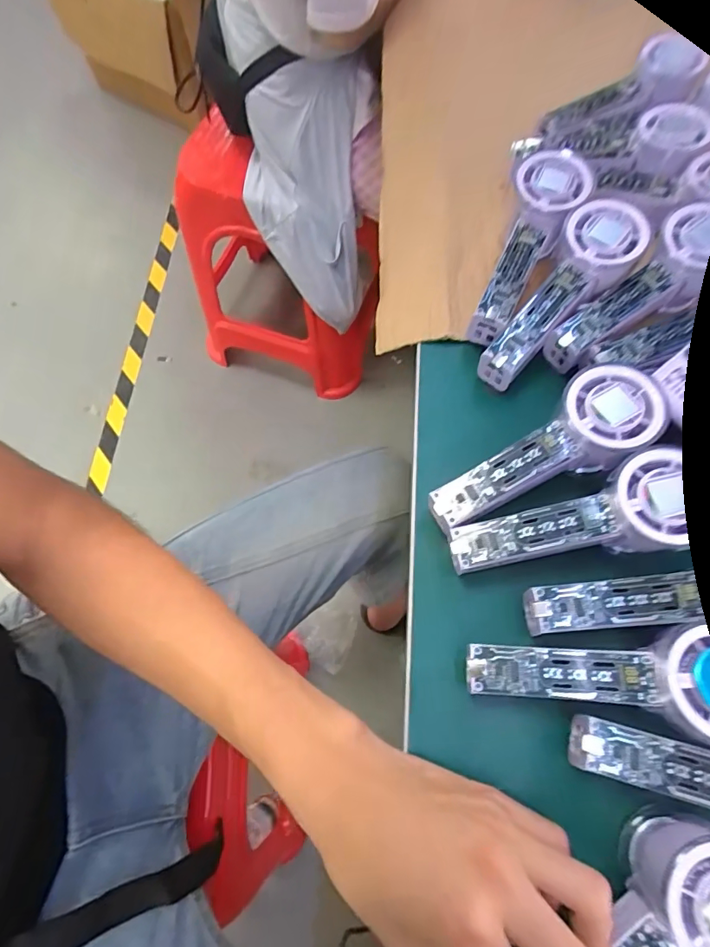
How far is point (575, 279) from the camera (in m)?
0.337
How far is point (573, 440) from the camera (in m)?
0.293
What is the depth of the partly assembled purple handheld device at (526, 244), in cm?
36.1
